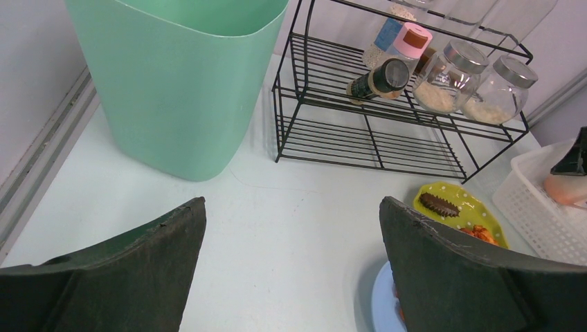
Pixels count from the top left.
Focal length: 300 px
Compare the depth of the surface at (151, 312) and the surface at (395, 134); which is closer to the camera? The surface at (151, 312).
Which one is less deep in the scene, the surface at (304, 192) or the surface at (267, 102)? The surface at (304, 192).
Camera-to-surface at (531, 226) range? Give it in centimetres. 56.0 centimetres.
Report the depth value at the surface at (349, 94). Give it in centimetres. 44.8 centimetres.
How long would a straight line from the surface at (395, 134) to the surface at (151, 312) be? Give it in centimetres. 66.2 centimetres.
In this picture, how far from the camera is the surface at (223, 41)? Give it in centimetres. 26.4 centimetres.
